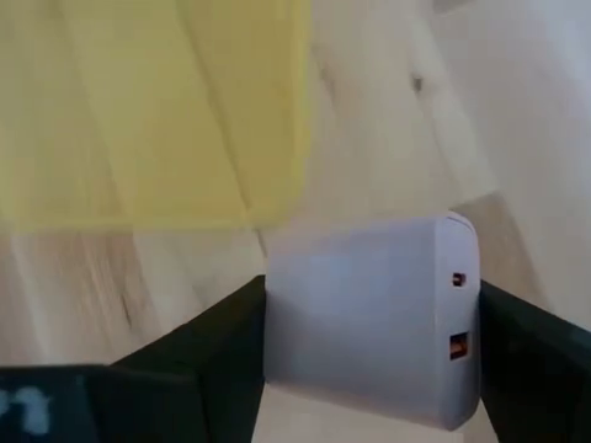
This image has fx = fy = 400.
The distance from the spot at pixel x=425, y=43 to the white block at x=369, y=319 is 11.7 cm.
Of the spot at pixel x=426, y=377 and the spot at pixel x=147, y=335, the lower depth value goes to the spot at pixel x=426, y=377.
The vector from the spot at pixel x=181, y=353 to the spot at pixel x=78, y=68 has a length of 14.2 cm.
Between the white block at x=369, y=319 and the spot at pixel x=128, y=144, the greater distance from the camera belongs to the spot at pixel x=128, y=144.
The image puts the spot at pixel x=78, y=68 at a depth of 16.3 cm.
The camera's distance to the spot at pixel x=554, y=44 comes out to 14.4 cm.
